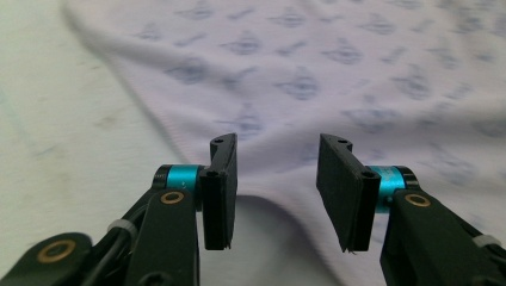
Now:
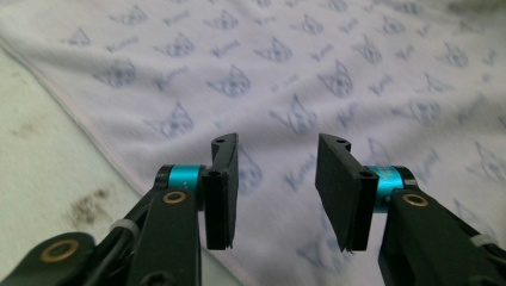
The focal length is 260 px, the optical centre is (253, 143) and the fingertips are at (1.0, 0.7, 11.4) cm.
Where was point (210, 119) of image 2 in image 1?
[280, 120]
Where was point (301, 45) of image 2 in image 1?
[371, 47]
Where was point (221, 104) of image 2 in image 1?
[291, 105]
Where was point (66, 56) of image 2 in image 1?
[139, 50]
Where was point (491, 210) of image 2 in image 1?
out of view
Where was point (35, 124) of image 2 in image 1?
[114, 117]
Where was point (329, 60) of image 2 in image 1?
[402, 63]
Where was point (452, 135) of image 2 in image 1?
out of view
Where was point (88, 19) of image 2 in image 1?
[158, 14]
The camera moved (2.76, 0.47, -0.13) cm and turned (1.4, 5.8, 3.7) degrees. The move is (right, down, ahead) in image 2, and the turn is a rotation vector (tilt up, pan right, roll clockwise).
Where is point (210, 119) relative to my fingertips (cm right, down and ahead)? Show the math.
In image 1: (280, 120)
Lens distortion: small
Corrected for the turn = (280, 120) rotated by (-1.4, -5.8, -3.7) degrees = (252, 126)
Parallax in x = 252 - 210 = 42 px
Pixels from centre = 252 - 253 = -1 px
Depth = (focal length * move right - pixels from centre * move ahead) / parallax = (260 * 2.76 - (-1) * (-0.13)) / 42 = (717.6 - 0.13) / 42 = 717.47 / 42 = 17.1 cm
Right of the camera = (x - centre x) * depth / focal length = (210 - 253) * 17.1 / 260 = -2.8 cm
Down from the camera = (y - centre y) * depth / focal length = (119 - 143) * 17.1 / 260 = -1.6 cm
Offset = (right, down, depth) - fingertips = (-2.8, -1.6, 17.1) - (1.0, 0.7, 11.4) = (-3.8, -2.3, 5.7) cm
Between the fingers? no
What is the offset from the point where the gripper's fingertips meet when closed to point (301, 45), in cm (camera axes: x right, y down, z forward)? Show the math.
In image 1: (371, 47)
Lens distortion: small
Corrected for the turn = (371, 47) rotated by (-1.4, -5.8, -3.7) degrees = (334, 51)
Parallax in x = 334 - 301 = 33 px
Pixels from centre = 334 - 253 = 81 px
Depth = (focal length * move right - pixels from centre * move ahead) / parallax = (260 * 2.76 - 81 * (-0.13)) / 33 = (717.6 - (-10.53)) / 33 = 728.13 / 33 = 22.1 cm
Right of the camera = (x - centre x) * depth / focal length = (301 - 253) * 22.1 / 260 = 4.1 cm
Down from the camera = (y - centre y) * depth / focal length = (45 - 143) * 22.1 / 260 = -8.3 cm
Offset = (right, down, depth) - fingertips = (4.1, -8.3, 22.1) - (1.0, 0.7, 11.4) = (3.1, -9.0, 10.7) cm
Between the fingers? no
